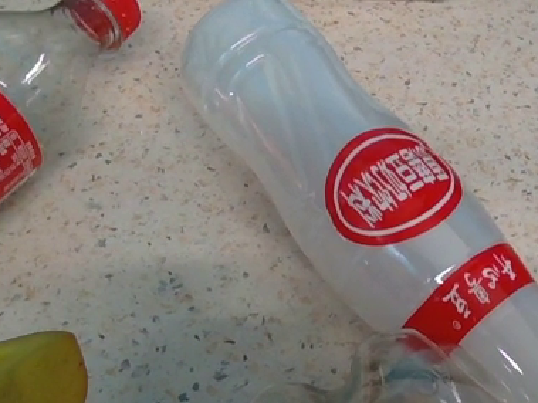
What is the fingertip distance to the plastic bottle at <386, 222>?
6.6 centimetres
